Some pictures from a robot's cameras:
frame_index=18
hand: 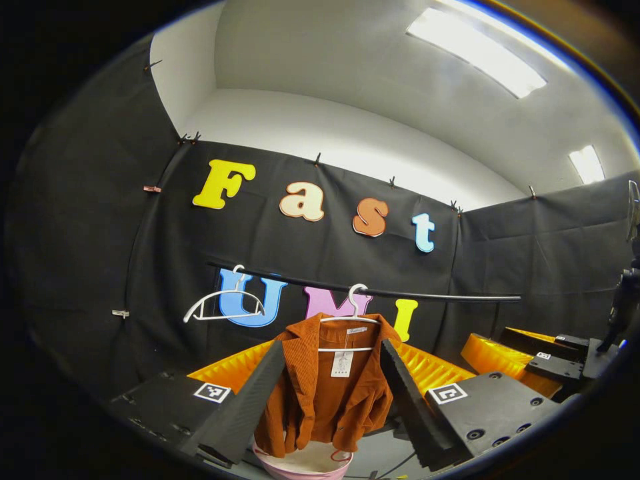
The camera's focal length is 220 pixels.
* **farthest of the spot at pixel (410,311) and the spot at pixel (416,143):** spot at pixel (416,143)
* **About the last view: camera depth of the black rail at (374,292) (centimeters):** 48
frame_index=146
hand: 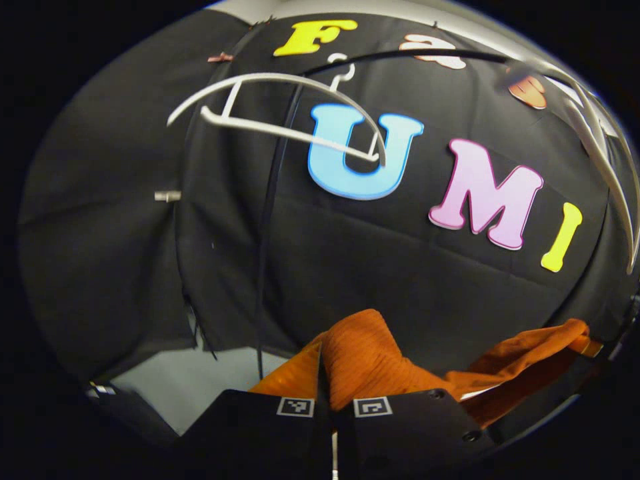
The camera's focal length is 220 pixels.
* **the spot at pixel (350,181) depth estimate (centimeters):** 57
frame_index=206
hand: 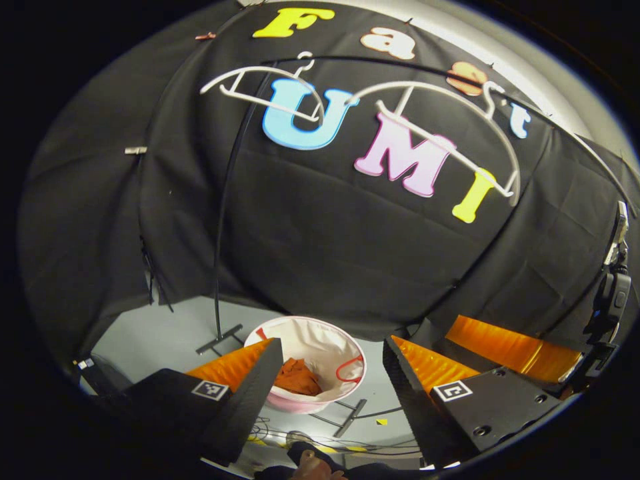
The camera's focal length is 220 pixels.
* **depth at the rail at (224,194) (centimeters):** 56
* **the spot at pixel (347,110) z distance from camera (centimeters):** 62
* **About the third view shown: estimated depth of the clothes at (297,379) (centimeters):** 77
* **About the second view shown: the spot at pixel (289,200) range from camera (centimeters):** 68
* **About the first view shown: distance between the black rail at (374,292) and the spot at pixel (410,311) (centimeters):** 72
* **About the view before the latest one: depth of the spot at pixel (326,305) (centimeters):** 81
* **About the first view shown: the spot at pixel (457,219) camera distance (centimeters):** 119
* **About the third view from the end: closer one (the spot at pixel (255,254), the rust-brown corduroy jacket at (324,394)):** rust-brown corduroy jacket at (324,394)
